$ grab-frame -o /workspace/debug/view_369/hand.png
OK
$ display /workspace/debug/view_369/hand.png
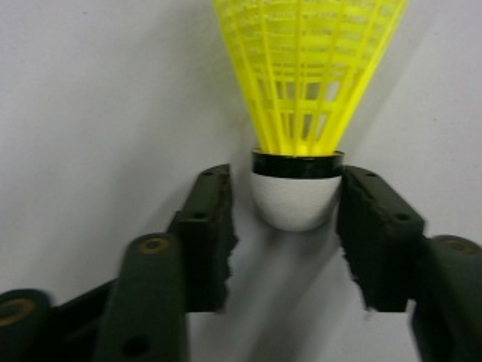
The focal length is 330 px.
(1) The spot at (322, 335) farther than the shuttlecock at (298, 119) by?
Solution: approximately 0.024 metres
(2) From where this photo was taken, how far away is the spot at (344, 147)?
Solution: approximately 0.108 metres
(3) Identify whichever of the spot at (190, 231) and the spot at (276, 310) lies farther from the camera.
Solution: the spot at (276, 310)
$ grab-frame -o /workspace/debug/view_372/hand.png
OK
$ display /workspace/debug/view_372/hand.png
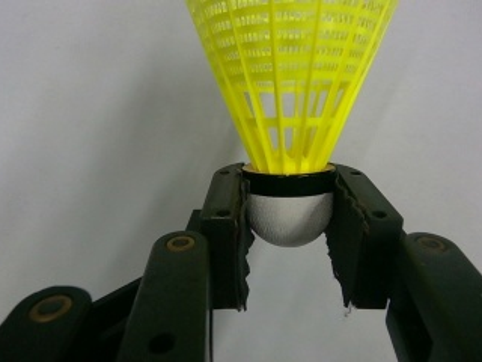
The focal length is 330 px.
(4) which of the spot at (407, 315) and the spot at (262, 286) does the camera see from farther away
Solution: the spot at (262, 286)
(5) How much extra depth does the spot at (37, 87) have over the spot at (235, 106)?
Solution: approximately 0.064 metres
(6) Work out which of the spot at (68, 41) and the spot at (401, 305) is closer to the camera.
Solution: the spot at (401, 305)
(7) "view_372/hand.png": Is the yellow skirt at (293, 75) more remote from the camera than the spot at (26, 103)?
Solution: no
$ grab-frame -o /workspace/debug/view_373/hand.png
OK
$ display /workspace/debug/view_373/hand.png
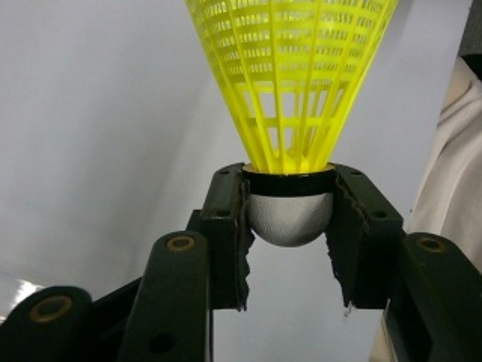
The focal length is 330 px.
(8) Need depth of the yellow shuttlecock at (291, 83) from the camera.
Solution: approximately 0.080 metres
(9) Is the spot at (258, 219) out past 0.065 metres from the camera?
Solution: yes
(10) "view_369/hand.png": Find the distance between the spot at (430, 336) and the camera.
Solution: approximately 0.060 metres
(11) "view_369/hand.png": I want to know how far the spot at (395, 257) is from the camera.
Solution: approximately 0.065 metres
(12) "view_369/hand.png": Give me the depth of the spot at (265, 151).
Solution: approximately 0.084 metres
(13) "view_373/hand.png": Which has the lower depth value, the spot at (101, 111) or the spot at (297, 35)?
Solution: the spot at (297, 35)
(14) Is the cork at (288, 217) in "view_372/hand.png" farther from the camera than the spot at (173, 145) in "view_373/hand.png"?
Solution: no
